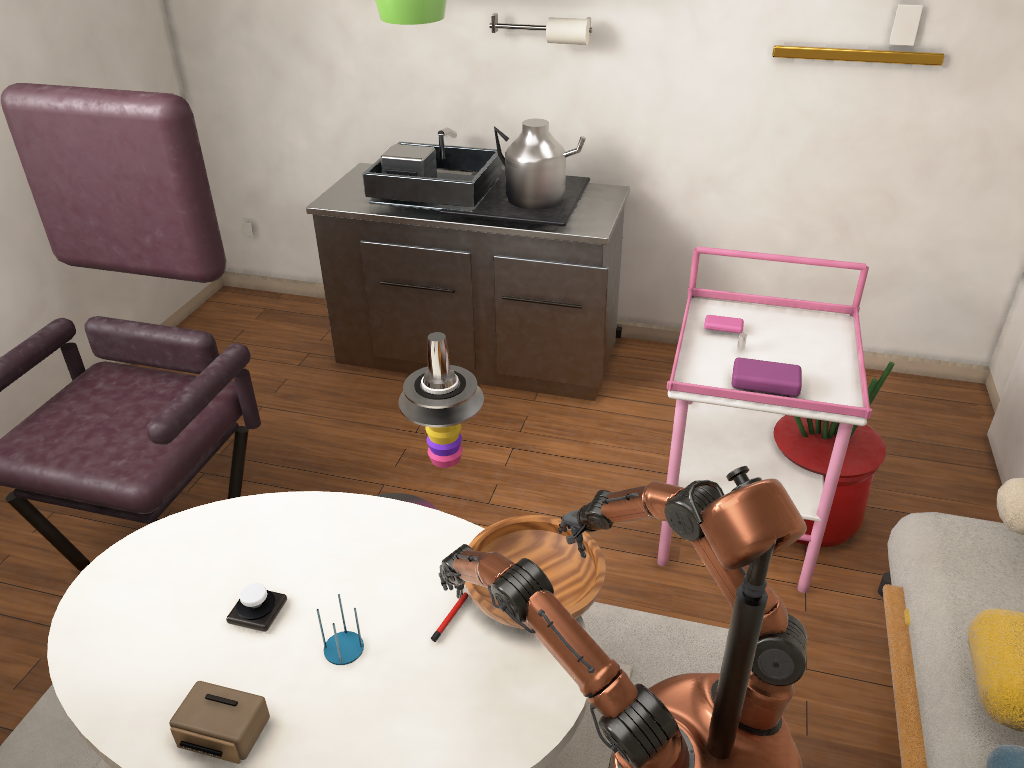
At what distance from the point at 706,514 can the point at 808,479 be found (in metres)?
1.96

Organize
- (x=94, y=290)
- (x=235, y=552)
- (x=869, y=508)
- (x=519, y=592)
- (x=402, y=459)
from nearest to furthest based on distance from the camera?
1. (x=519, y=592)
2. (x=235, y=552)
3. (x=869, y=508)
4. (x=402, y=459)
5. (x=94, y=290)

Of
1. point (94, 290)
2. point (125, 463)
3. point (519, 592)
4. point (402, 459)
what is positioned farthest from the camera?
point (94, 290)

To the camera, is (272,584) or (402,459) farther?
(402,459)

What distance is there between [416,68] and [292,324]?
1609 millimetres

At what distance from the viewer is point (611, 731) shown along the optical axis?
4.976 feet

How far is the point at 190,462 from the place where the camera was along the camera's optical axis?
9.646 feet

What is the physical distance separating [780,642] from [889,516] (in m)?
2.15

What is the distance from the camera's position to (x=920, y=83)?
3667 millimetres

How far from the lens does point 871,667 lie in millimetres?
2908

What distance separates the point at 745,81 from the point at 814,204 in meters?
0.69

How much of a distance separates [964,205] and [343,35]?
309.6 centimetres

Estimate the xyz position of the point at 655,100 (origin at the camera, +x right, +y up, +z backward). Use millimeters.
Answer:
(681, 1345, -4009)

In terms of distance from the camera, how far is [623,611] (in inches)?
122.12

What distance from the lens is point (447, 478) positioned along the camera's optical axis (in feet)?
12.32

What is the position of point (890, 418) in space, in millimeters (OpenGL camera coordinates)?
(1825, -166, -4073)

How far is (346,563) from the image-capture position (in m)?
2.37

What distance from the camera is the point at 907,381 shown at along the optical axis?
170.46 inches

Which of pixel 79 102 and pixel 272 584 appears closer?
pixel 272 584

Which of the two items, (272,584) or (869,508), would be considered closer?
(272,584)

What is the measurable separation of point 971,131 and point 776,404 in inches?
76.21

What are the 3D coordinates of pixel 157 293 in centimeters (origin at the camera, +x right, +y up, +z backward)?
(-196.9, 50.3, -469.2)

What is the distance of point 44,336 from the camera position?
3.15 m
